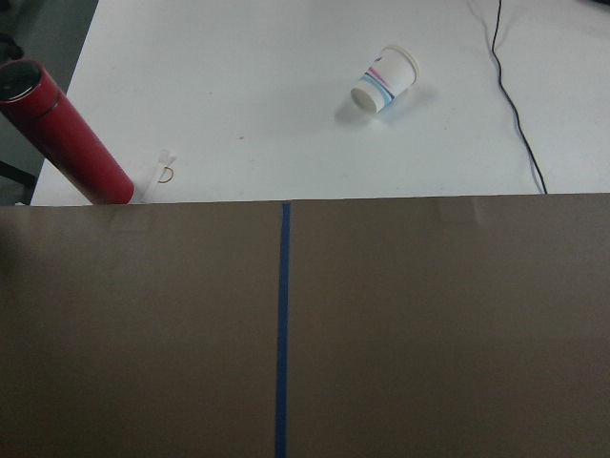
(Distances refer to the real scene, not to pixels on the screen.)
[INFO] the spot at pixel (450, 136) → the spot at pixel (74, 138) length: 18.7 inches
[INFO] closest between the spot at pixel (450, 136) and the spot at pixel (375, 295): the spot at pixel (375, 295)
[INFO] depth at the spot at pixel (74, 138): 20.0 inches
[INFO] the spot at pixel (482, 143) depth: 23.8 inches
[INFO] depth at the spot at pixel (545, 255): 18.1 inches
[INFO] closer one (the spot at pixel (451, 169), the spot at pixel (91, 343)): the spot at pixel (91, 343)
